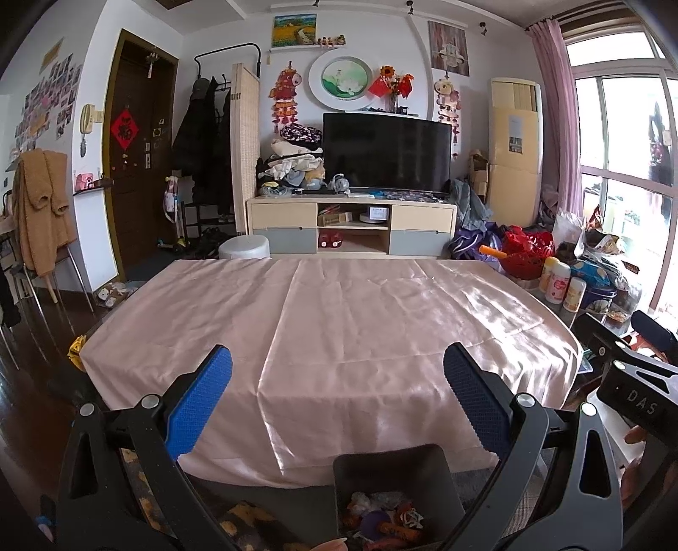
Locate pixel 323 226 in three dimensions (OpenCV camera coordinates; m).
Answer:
(-0.117, -0.317, 1.777)

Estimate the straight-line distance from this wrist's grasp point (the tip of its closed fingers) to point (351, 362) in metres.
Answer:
0.257

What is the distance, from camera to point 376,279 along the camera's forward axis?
65.1 centimetres

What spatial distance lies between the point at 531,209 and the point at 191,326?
87.89 inches

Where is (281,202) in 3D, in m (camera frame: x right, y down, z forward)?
(-0.396, -0.475, 1.683)

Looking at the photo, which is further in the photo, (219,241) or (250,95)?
(219,241)

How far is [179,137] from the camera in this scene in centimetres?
170.9

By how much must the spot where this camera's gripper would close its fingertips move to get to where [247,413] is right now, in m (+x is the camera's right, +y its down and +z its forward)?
(-0.128, 0.160, 0.177)

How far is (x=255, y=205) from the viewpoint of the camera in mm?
1676

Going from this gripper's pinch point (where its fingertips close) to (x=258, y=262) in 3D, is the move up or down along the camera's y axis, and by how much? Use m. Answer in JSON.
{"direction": "up", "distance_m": 0.065}

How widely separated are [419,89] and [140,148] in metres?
2.563

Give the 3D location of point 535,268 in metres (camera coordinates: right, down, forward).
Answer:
(0.562, -0.012, 0.597)

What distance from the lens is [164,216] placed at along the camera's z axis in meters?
1.999

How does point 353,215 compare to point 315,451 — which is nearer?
point 315,451

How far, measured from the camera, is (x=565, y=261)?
0.563 meters

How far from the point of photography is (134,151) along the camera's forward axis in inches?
62.39

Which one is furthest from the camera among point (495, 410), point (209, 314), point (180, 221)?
point (180, 221)

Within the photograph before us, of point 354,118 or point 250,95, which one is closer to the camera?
point 250,95

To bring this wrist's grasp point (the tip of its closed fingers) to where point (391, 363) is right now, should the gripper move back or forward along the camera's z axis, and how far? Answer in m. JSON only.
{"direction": "forward", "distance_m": 0.235}

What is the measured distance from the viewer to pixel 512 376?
318 mm

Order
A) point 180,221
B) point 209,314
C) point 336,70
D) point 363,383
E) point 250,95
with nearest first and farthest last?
point 363,383
point 209,314
point 250,95
point 336,70
point 180,221

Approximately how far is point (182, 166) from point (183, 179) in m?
0.142

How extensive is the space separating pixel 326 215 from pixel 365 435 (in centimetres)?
159.0

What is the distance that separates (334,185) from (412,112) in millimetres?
979

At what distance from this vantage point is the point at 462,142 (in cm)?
195.5

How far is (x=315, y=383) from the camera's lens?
32.7 cm

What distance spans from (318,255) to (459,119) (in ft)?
5.748
